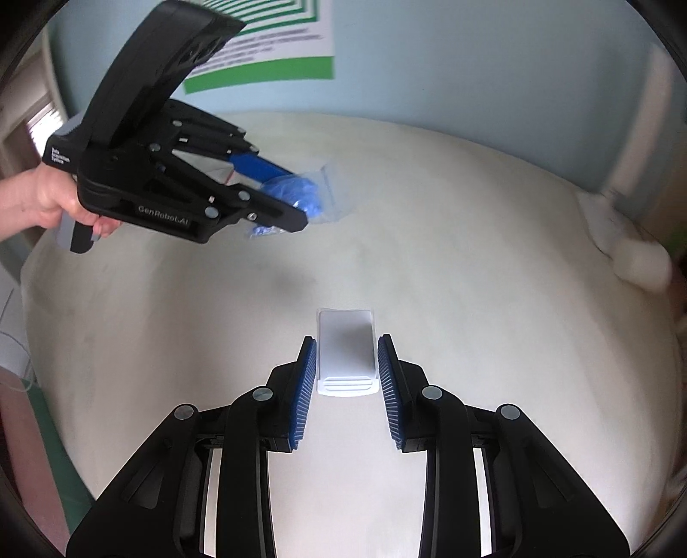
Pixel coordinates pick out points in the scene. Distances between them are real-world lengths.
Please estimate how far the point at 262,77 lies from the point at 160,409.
roughly 0.622 m
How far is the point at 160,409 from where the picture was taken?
roughly 0.154 m
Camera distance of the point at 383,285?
roughly 0.216 m
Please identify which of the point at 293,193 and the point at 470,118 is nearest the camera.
the point at 293,193
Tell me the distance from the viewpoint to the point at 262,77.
roughly 0.432 m
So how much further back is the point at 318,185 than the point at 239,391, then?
roughly 0.133 m
